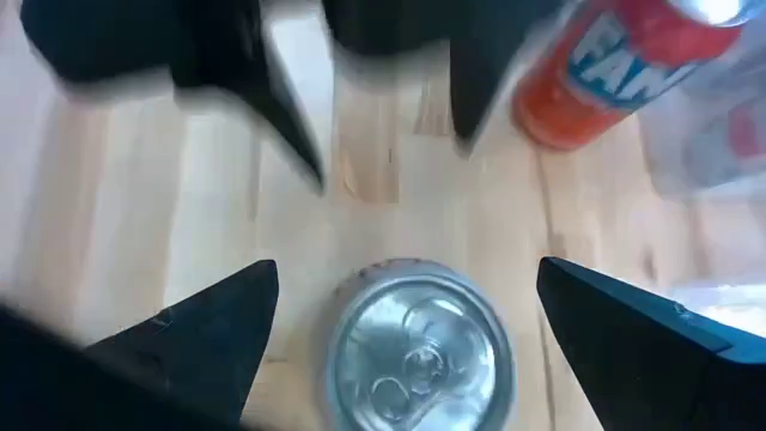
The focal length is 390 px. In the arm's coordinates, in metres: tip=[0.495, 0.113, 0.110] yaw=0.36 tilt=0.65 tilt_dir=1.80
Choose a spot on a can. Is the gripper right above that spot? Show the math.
Can: at (631, 47)
Where the gripper would land: (376, 305)
Offset right in the image ~ 0.107 m
Offset up in the image ~ 0.110 m
Image right, in the arm's axes = (cos(yaw), sin(yaw)) = (cos(0.36), sin(0.36)) = (0.936, 0.352)
Image up, in the arm's axes = (-sin(yaw), cos(yaw)) = (-0.352, 0.936)
Move = offset right * image right + offset up * image up = 0.107 * (0.936, 0.352) + 0.110 * (-0.352, 0.936) = (0.061, 0.141) m
New position = tip + move = (0.495, 0.113) + (0.061, 0.141) = (0.556, 0.254) m
Length of the move = sqrt(0.061**2 + 0.141**2) = 0.154 m
Lined up (within 0.02 m)? 0.154 >= 0.02, so no
